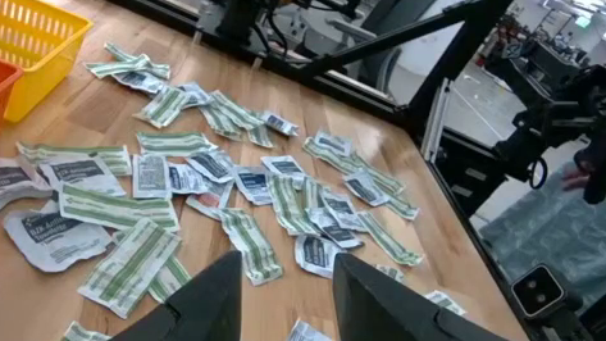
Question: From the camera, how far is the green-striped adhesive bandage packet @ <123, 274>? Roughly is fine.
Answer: Close to 276 millimeters.

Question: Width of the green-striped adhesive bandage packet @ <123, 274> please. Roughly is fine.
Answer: Something like 34 millimeters.

